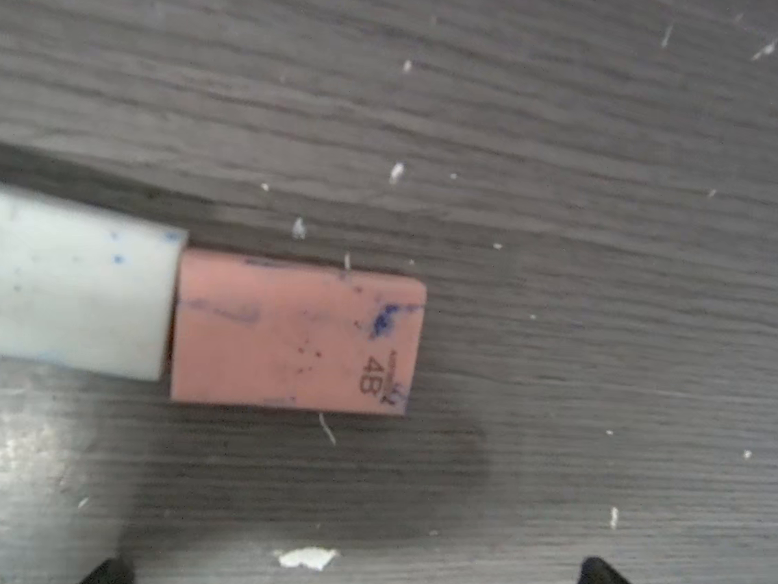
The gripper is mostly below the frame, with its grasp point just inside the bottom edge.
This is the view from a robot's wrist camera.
how much sideways and how much vertical for the gripper to target the pink eraser at column 297, row 336 Left by 1.3cm and up by 4.8cm
What left-right shift would put the TCP in line with the white eraser at column 13, row 267? Left by 5.6cm
Depth of the white eraser at column 13, row 267 from the viewer? 7.3cm
How far ahead of the fingertips, along the gripper's axis, is the pink eraser at column 297, row 336? 1.0cm
